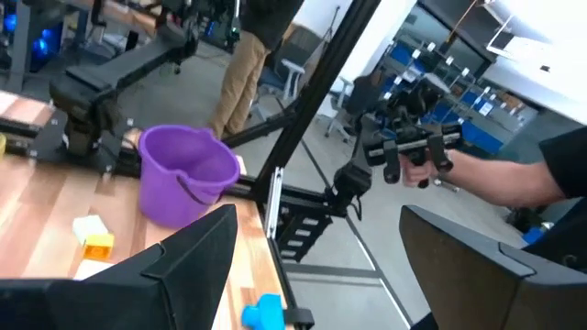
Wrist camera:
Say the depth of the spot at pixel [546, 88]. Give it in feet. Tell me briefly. 13.8 feet, roughly.
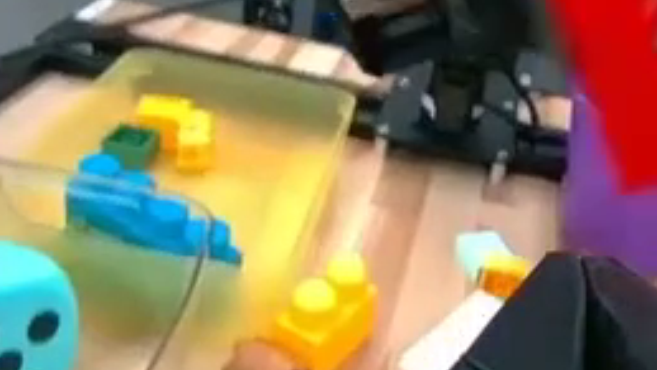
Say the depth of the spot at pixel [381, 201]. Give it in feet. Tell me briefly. 2.2 feet, roughly.
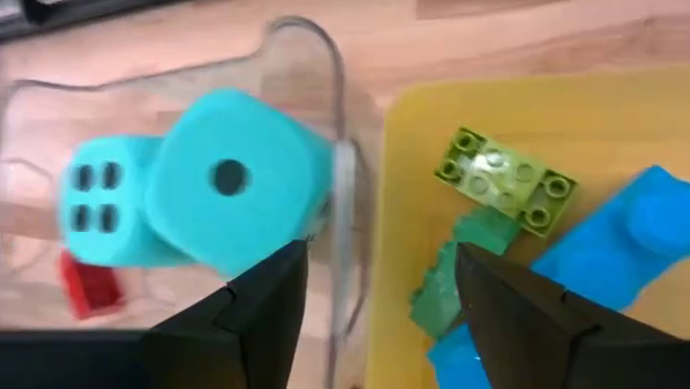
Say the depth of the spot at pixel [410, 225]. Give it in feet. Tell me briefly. 0.7 feet, roughly.
